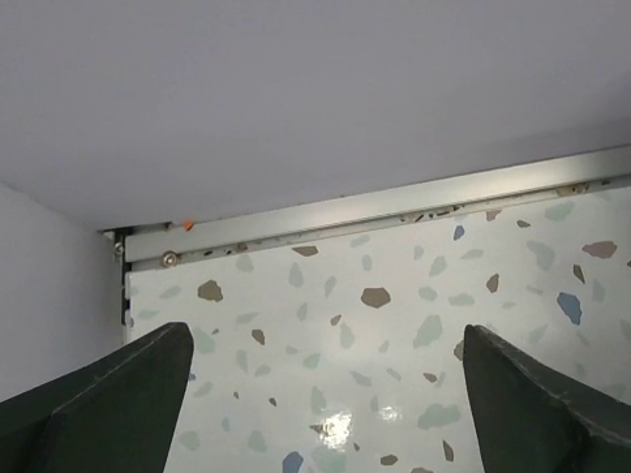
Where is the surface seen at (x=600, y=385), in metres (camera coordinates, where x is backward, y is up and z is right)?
(-0.288, -0.089, 0.170)

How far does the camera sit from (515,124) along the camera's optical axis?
308 mm

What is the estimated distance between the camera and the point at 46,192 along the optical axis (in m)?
0.340

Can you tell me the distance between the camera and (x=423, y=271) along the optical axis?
1.091 feet

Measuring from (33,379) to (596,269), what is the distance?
35.6 cm

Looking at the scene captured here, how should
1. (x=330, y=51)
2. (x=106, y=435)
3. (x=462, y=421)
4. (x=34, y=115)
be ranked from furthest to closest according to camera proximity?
(x=462, y=421) → (x=34, y=115) → (x=330, y=51) → (x=106, y=435)

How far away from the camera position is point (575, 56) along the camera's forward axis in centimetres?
25.5

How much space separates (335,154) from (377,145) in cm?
2.7

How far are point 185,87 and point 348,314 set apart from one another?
170mm

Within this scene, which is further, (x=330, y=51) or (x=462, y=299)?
(x=462, y=299)

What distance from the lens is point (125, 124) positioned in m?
0.282

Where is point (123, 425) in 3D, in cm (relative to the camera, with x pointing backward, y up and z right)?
(-10.7, -3.9, -4.0)

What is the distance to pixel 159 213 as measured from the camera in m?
0.382

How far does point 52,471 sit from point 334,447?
25.2cm

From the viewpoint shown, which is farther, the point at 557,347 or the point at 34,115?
the point at 557,347

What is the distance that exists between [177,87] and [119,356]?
17.7 cm

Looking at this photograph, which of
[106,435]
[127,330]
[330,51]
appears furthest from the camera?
[127,330]

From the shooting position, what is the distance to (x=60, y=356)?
34.3 cm

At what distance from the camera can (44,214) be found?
1.169ft

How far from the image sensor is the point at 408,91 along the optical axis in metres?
0.273

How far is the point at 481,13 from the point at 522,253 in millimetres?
160

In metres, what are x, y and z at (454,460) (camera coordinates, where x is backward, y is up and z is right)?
(-0.293, -0.134, 0.083)

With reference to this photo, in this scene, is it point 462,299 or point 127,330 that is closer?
point 462,299
